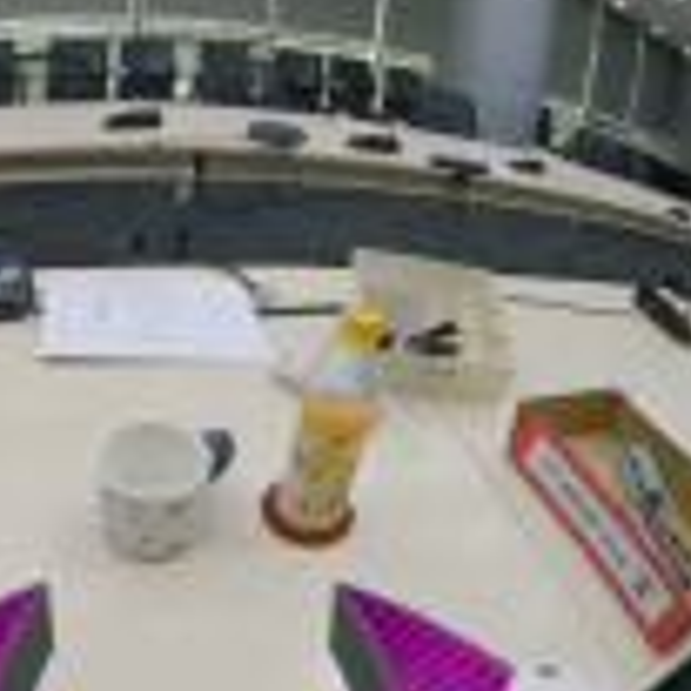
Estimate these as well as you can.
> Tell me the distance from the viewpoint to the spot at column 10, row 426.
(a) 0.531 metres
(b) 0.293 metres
a
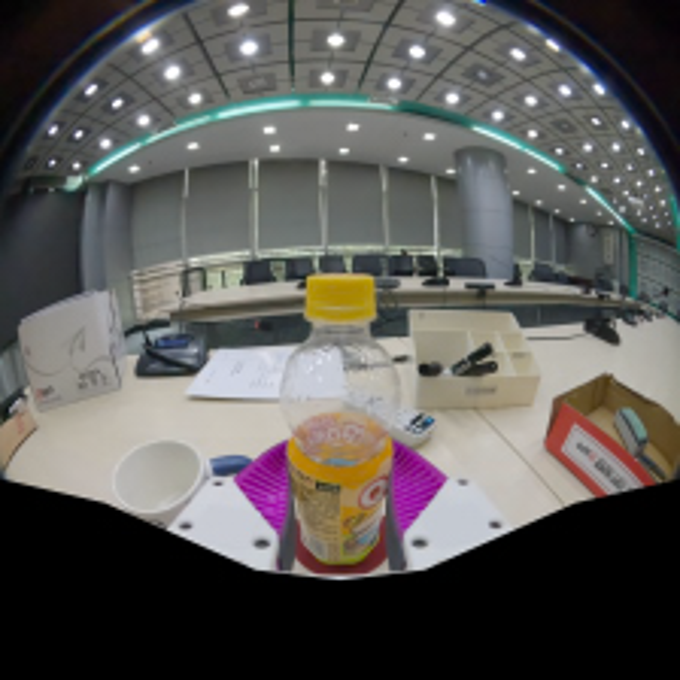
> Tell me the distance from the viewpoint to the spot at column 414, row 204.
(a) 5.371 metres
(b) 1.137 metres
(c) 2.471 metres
a
